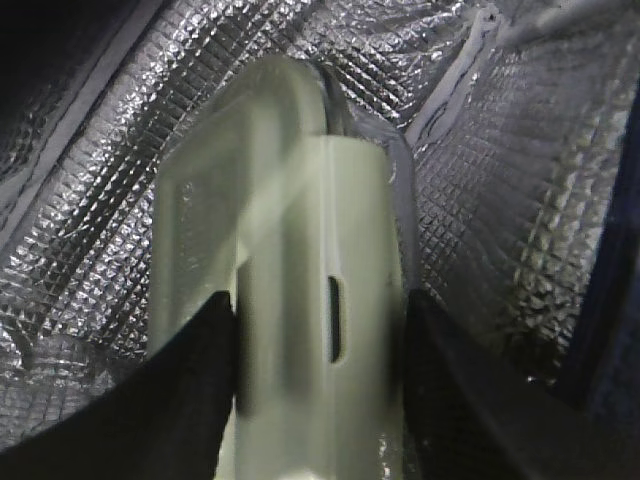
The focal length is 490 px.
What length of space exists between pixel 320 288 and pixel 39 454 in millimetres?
53

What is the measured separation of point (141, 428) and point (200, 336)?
0.028 m

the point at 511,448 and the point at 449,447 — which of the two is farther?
the point at 449,447

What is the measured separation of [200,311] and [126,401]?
3.2cm

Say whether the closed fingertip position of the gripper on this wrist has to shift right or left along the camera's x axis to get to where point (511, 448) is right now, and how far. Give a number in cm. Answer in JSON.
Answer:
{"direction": "right", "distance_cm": 2.4}

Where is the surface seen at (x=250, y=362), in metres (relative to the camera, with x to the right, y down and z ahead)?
(-0.015, 0.029, 0.103)

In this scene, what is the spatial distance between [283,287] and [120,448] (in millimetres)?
45

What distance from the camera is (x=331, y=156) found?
0.331 ft

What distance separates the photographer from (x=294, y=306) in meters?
0.098

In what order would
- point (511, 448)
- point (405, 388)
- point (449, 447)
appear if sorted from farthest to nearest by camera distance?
1. point (405, 388)
2. point (449, 447)
3. point (511, 448)

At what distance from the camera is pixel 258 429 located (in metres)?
0.100

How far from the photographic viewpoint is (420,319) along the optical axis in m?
0.101

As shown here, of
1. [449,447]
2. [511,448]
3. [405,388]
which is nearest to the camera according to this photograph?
[511,448]

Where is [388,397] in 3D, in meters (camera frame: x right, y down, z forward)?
(0.014, 0.036, 0.100)

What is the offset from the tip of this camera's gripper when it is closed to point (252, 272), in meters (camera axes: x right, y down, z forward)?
(-0.014, -0.015, -0.016)

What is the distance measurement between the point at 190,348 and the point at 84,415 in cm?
2.2

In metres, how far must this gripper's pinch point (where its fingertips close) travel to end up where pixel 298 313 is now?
0.025

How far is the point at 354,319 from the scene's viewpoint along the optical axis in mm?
98

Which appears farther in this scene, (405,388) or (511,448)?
(405,388)

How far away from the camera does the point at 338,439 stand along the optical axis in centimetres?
9.4

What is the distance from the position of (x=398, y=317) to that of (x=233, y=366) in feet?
0.124

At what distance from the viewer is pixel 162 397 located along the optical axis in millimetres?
74

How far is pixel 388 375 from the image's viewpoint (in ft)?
0.333

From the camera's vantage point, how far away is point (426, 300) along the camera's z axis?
109 millimetres

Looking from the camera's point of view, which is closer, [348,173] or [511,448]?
[511,448]

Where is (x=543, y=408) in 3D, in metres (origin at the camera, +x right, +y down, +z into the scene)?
(0.032, 0.027, 0.072)
